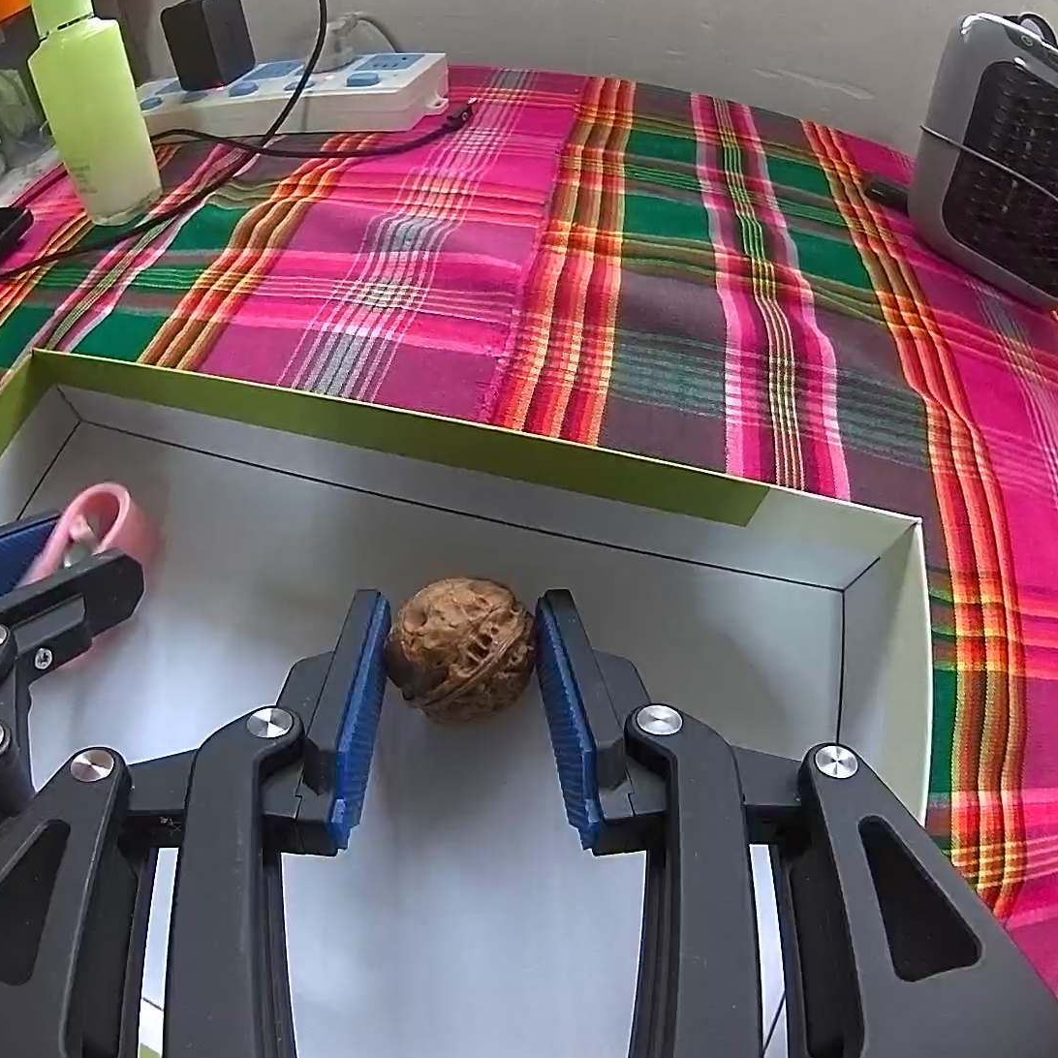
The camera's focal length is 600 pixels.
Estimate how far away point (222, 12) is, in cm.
27.6
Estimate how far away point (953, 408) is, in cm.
15.9
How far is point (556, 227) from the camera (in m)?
0.220
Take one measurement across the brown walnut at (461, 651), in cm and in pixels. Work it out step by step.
Real size ~ 2.8 cm
Edges: (461, 576), (461, 721)
Size in the image = 721 - 576 = 145 px
